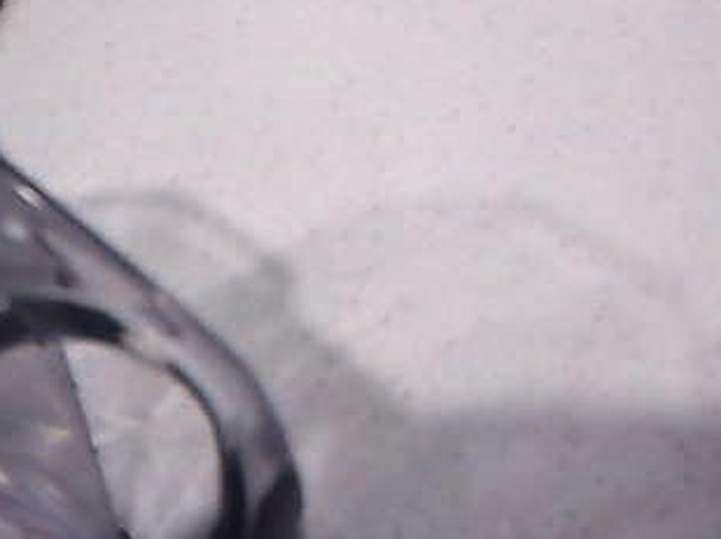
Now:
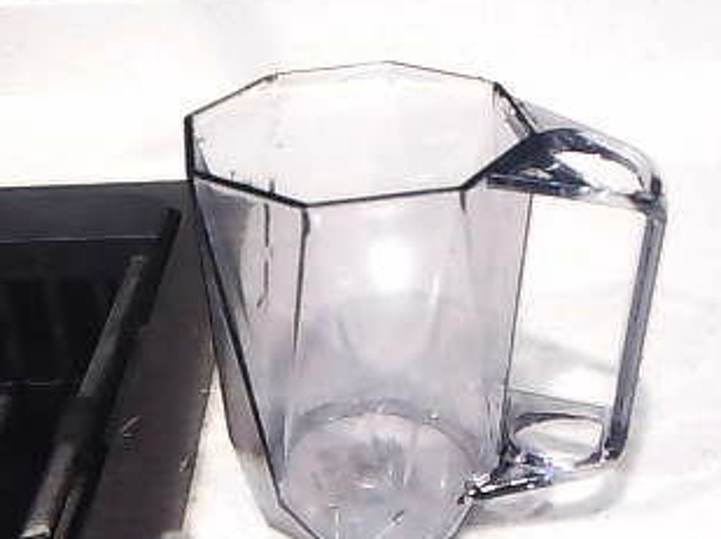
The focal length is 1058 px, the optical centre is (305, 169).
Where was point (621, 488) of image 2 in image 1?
out of view
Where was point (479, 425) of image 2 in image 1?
out of view
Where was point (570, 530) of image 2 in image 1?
out of view
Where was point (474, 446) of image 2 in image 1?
out of view
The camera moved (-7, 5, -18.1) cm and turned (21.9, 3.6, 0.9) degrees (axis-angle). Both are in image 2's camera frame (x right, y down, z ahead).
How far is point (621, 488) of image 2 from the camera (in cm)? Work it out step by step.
Same point in image 1: out of view, so can't triangulate
Depth by eye ~ 27.4 cm
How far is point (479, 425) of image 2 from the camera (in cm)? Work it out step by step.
Same point in image 1: out of view, so can't triangulate
Depth by eye ~ 24.2 cm
